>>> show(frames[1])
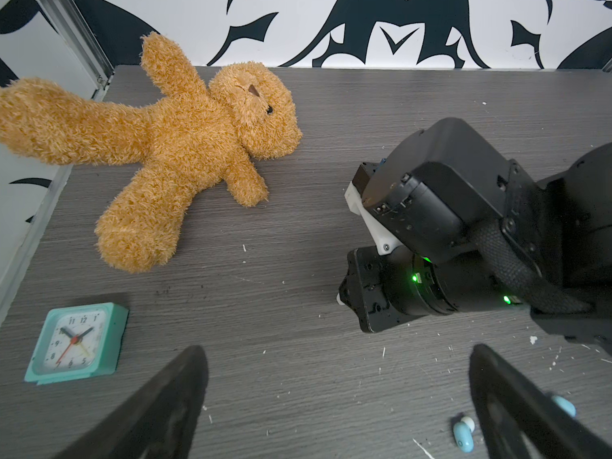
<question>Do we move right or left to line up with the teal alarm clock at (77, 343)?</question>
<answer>left</answer>
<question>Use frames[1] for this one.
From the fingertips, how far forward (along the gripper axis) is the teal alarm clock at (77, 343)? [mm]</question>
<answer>121</answer>
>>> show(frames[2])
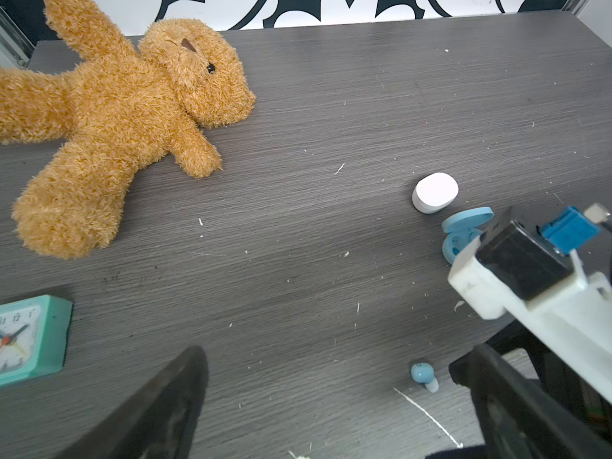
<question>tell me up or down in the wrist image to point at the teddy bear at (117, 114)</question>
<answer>up</answer>
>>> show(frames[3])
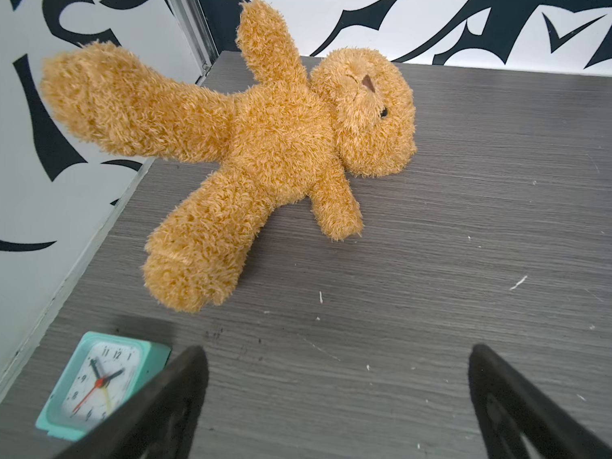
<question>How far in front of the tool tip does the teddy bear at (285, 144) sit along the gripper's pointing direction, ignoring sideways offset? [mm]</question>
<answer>195</answer>
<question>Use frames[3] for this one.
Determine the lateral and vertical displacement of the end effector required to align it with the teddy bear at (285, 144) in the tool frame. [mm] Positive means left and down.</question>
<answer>43, -22</answer>
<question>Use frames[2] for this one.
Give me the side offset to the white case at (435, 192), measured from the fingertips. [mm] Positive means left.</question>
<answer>-130</answer>
